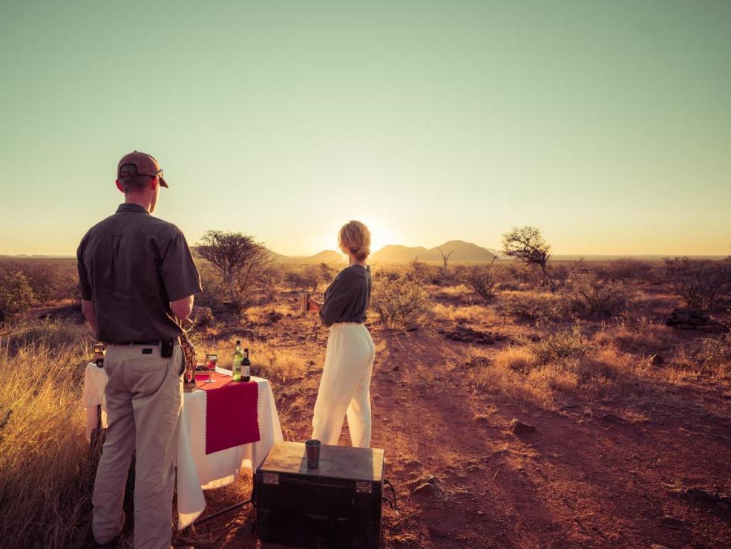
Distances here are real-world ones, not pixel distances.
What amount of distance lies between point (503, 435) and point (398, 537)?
8.14 ft

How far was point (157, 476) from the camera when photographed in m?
2.51

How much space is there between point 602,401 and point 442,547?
4.26 metres

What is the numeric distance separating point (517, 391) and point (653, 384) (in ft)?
7.01

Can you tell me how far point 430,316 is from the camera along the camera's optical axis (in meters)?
14.1

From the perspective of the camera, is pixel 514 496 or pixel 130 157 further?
pixel 514 496

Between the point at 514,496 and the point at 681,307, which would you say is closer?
the point at 514,496

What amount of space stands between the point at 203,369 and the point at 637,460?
4554 millimetres

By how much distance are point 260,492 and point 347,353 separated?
126 cm

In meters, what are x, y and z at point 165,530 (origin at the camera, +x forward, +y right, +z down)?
(2.57, -1.30, 1.66)

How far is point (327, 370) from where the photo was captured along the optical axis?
3.69m

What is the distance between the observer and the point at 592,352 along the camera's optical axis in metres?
8.67

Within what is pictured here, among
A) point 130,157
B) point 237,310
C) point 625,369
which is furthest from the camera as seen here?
point 237,310

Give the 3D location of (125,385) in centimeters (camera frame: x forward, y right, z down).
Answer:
(244, -147, 68)

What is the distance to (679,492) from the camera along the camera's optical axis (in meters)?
4.08

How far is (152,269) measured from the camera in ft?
7.94

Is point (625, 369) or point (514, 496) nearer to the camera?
point (514, 496)

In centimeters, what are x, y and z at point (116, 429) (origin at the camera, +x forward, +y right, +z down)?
(254, -160, 100)

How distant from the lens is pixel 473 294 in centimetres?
2085

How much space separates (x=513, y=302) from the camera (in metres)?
15.7

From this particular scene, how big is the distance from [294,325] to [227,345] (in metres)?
3.88

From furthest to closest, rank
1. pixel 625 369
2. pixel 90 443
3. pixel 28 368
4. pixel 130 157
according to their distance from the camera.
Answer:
pixel 625 369
pixel 28 368
pixel 90 443
pixel 130 157

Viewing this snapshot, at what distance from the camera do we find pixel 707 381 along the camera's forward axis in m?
7.22
